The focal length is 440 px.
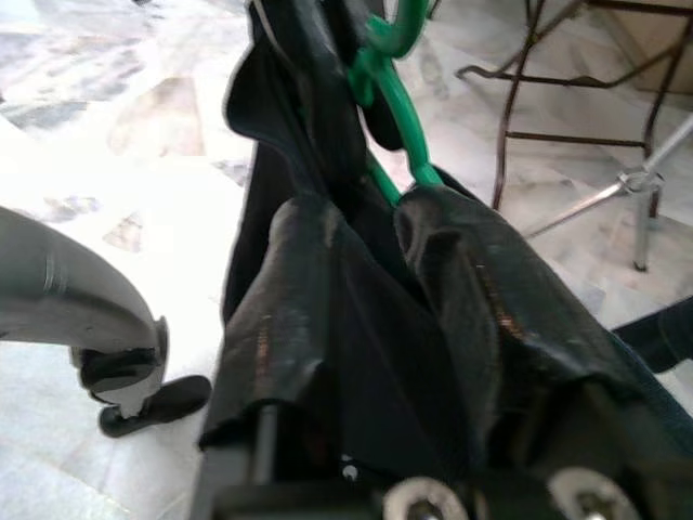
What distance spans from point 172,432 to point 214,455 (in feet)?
2.592

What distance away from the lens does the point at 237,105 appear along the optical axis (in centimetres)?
16.2

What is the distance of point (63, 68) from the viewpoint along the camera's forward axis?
1.199 m

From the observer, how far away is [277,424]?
0.069 m

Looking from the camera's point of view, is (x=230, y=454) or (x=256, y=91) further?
(x=256, y=91)

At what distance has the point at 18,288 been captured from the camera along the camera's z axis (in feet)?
0.961

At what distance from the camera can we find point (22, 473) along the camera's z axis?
70.5 centimetres

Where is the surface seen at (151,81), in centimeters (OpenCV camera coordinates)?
(-54.0, -48.5, 121.9)

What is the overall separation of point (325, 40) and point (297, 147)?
0.034 meters

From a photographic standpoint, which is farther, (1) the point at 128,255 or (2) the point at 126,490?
(1) the point at 128,255

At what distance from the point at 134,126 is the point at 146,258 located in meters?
0.408

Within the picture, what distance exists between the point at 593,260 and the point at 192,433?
0.984 meters

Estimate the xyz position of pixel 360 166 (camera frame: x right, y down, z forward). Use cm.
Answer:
(0.5, -2.8, 13.9)

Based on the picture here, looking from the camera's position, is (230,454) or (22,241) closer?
(230,454)

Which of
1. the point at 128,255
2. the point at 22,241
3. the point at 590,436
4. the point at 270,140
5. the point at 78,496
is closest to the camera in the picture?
the point at 590,436

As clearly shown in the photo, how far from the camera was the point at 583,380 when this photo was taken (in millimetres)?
68

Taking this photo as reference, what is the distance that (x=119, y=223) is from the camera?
972 mm

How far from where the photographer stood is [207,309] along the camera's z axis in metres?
0.888

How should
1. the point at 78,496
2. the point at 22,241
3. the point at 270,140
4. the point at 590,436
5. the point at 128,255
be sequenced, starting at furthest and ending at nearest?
the point at 128,255 → the point at 78,496 → the point at 22,241 → the point at 270,140 → the point at 590,436

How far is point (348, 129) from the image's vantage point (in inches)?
5.30

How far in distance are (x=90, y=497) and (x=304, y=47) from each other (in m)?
0.821

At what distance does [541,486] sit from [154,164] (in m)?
1.153

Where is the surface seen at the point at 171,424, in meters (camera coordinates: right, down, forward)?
(-0.301, 0.298, 0.761)
